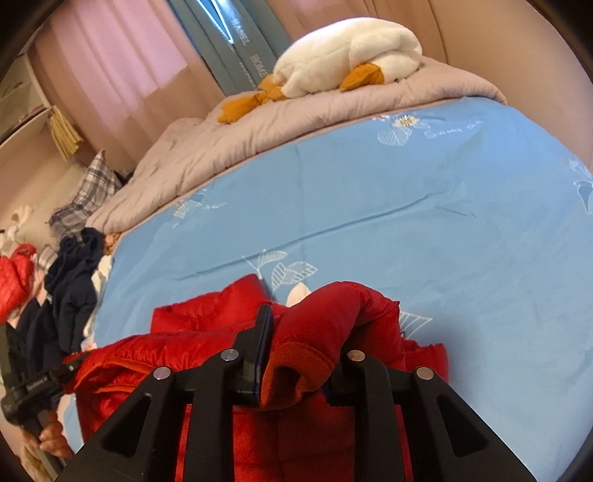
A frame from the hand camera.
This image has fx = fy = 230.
the surface at [175, 387] distance from lens (millimetres): 63
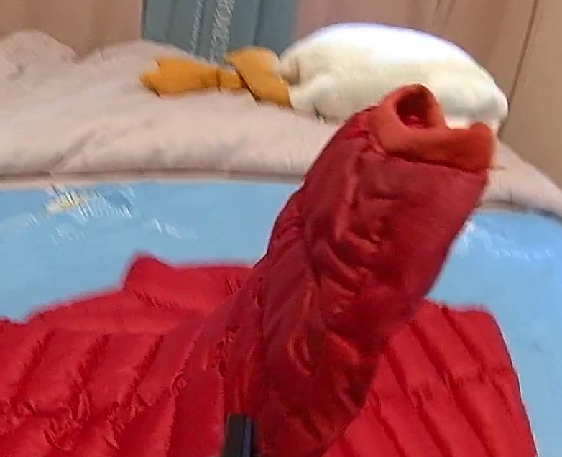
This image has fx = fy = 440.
the surface at [505, 216] distance from lens (millimetres): 757
